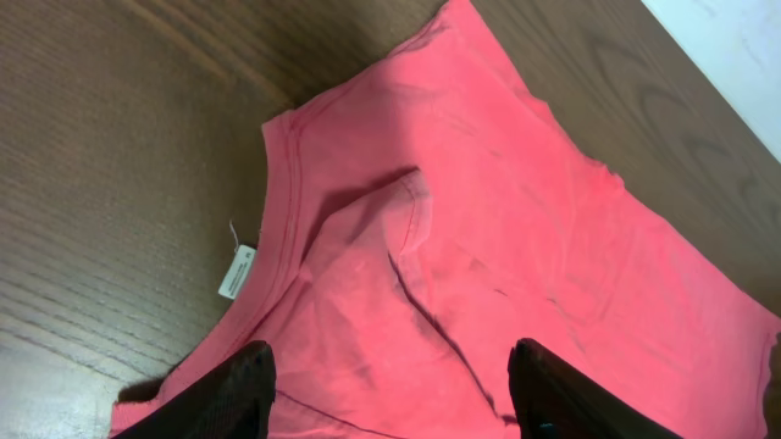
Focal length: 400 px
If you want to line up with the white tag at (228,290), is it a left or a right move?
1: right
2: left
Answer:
2
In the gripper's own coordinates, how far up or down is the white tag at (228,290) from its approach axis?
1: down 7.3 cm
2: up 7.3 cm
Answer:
1
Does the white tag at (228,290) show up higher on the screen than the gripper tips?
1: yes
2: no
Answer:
1
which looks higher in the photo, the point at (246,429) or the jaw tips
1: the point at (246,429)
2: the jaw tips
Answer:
2
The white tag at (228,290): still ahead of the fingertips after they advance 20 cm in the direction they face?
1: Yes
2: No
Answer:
2
